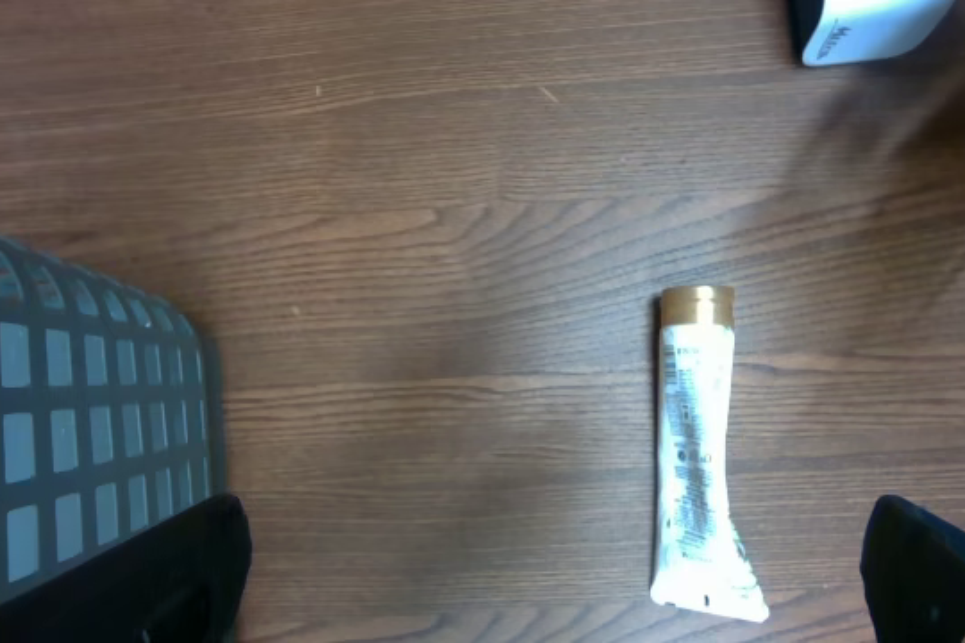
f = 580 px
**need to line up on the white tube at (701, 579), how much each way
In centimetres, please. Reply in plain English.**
9.7 centimeters right and 23.2 centimeters down should do it.

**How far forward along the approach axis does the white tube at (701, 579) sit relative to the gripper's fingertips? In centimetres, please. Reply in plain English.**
18.5 centimeters or so.

